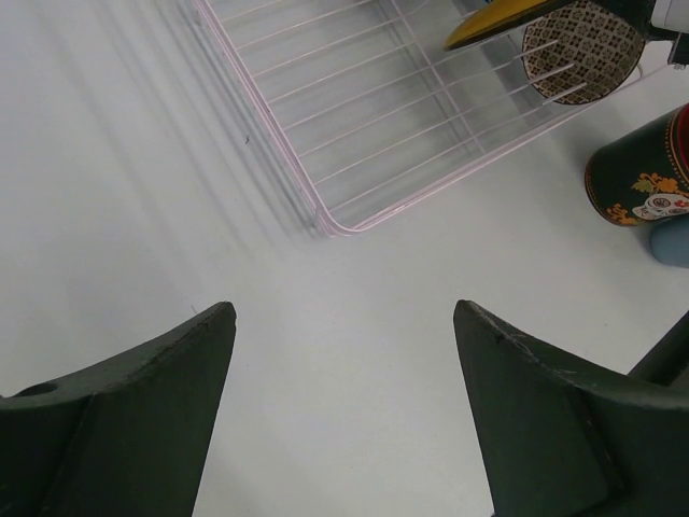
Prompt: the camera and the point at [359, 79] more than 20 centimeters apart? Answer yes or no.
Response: yes

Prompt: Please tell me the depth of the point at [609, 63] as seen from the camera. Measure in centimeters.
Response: ~43.2 centimeters

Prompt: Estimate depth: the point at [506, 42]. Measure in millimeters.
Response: ~493 millimeters

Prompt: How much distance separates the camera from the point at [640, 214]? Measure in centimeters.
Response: ~45.5 centimeters

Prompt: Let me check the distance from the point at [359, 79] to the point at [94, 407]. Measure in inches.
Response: ~16.7 inches

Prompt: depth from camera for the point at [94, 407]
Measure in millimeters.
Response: ~70 millimeters

